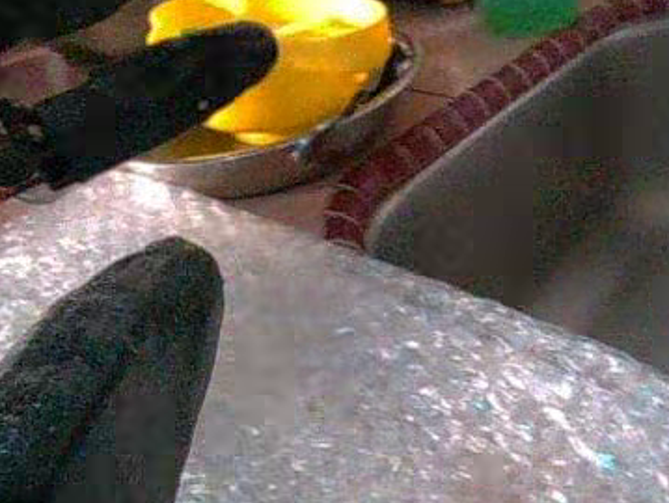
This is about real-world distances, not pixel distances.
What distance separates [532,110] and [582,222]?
0.314 feet

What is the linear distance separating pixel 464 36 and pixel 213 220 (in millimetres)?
226

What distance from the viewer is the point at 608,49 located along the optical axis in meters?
0.426

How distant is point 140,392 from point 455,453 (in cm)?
10.7

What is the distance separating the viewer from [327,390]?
194 millimetres

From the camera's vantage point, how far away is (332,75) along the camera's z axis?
31.6 cm

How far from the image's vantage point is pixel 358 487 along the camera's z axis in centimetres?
16.8

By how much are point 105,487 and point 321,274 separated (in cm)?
16.7

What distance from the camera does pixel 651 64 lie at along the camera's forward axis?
0.436m

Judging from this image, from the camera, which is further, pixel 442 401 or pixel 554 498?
pixel 442 401

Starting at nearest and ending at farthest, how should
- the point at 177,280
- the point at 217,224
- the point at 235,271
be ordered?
1. the point at 177,280
2. the point at 235,271
3. the point at 217,224

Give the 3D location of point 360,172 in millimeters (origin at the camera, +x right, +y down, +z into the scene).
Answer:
(12, -35, 330)

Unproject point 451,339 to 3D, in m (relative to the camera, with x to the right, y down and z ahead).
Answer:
(0.031, 0.023, 0.194)

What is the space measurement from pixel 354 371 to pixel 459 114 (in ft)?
0.666

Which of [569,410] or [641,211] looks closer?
[569,410]

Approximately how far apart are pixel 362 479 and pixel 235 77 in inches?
5.01

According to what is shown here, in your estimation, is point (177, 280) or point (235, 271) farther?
point (235, 271)

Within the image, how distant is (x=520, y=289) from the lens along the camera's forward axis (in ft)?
1.372

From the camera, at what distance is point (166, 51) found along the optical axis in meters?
0.223

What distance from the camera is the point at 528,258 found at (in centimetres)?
41.9

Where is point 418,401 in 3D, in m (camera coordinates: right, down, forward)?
(0.020, 0.036, 0.182)

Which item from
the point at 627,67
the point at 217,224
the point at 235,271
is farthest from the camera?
the point at 627,67

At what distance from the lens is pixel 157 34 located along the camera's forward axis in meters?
0.383
